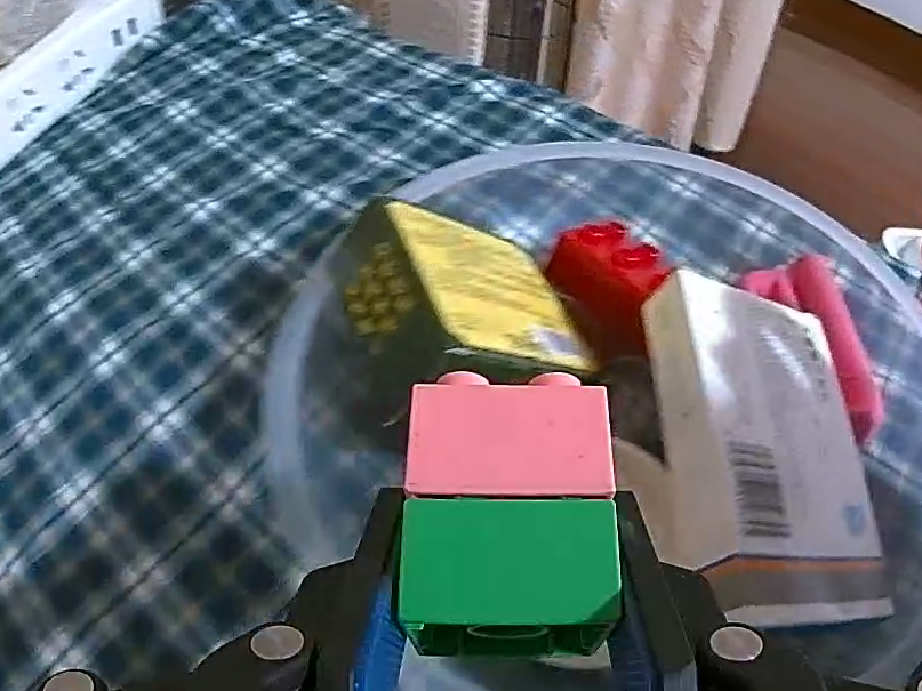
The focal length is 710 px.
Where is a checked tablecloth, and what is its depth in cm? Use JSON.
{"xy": [66, 283], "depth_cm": 25.3}
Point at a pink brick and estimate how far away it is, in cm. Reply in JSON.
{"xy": [508, 451], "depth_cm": 10.5}
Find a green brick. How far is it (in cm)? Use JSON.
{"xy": [508, 569], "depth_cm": 9.4}
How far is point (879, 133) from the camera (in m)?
1.761
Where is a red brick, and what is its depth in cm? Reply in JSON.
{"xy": [606, 266], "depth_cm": 23.5}
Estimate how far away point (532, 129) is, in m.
0.332
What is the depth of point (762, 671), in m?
0.070
